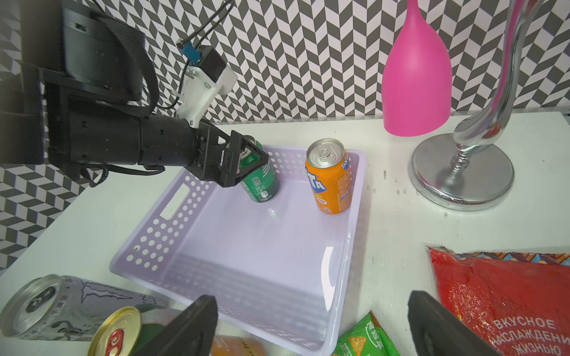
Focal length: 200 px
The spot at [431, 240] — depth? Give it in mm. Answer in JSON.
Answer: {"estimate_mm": 293}
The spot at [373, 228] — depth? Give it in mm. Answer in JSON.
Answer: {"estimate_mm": 321}
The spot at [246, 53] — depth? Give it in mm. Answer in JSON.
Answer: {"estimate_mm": 447}
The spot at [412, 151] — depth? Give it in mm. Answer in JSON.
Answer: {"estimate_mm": 394}
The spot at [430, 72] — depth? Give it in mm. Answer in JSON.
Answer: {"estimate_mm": 214}
